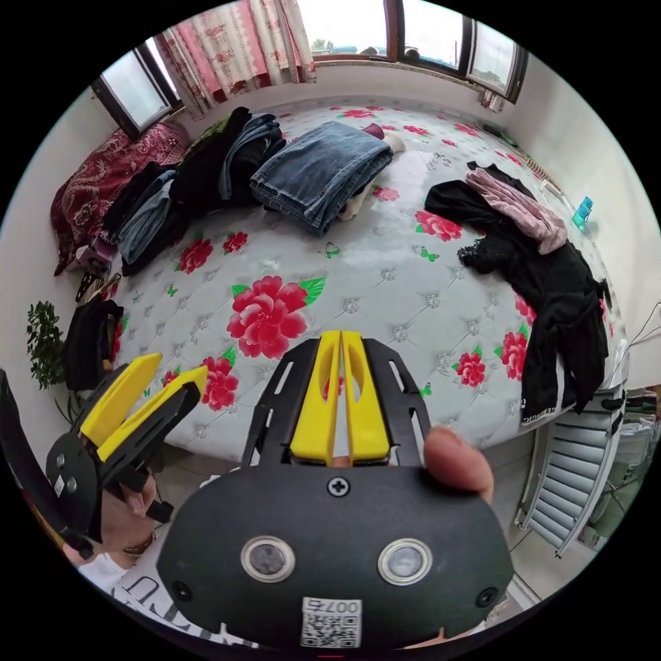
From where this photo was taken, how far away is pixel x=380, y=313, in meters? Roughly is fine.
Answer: Close to 0.47 meters.
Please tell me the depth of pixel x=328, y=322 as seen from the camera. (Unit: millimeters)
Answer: 479 millimeters or so.
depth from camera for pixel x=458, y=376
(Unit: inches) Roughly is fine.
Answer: Close to 17 inches.
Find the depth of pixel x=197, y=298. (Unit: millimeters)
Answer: Looks like 543 millimeters.
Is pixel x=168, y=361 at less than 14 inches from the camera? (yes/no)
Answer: No.
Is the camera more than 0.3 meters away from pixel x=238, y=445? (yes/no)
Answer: Yes.
